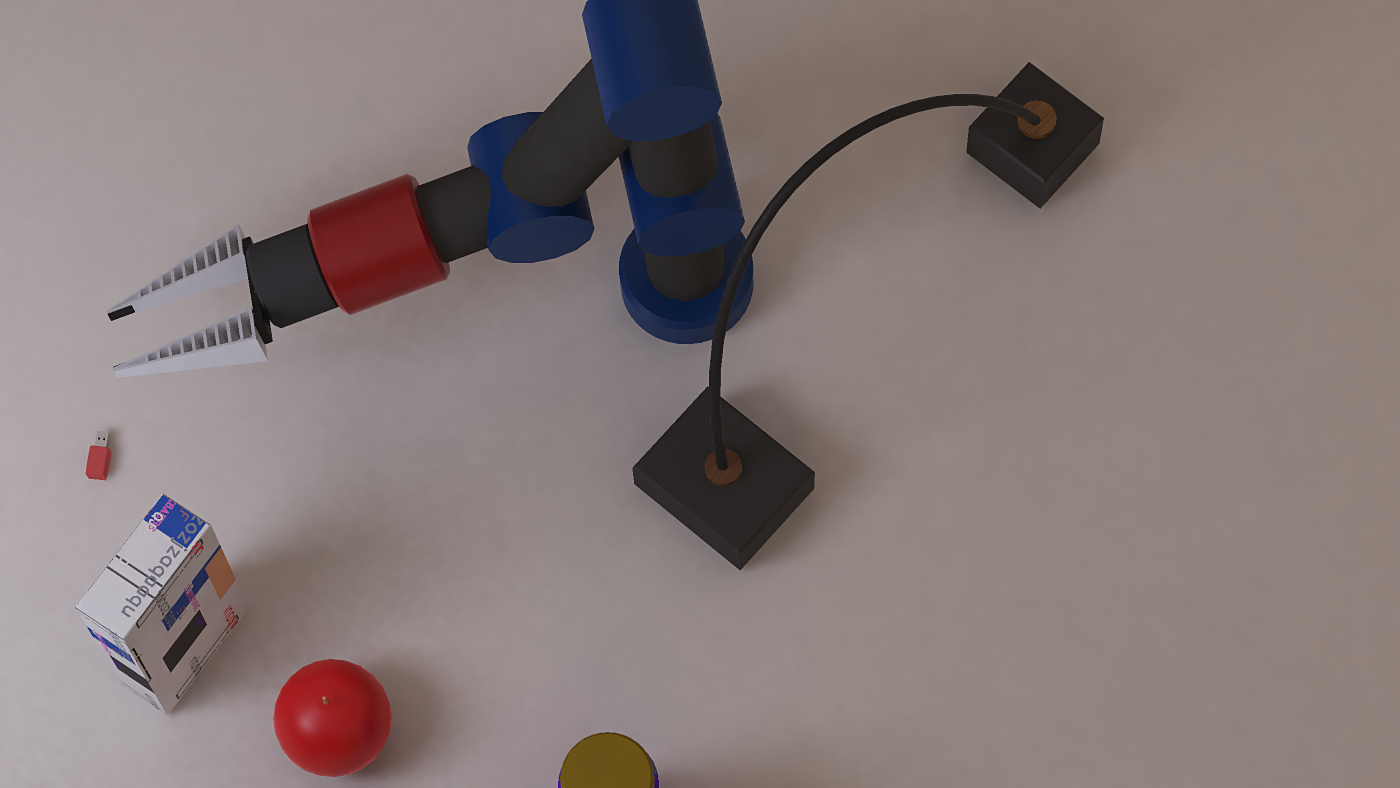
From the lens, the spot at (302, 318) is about 2.43 m away.
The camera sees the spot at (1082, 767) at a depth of 2.43 m.
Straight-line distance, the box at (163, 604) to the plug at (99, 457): 0.22 m.
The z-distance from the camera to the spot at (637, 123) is 2.21 m.
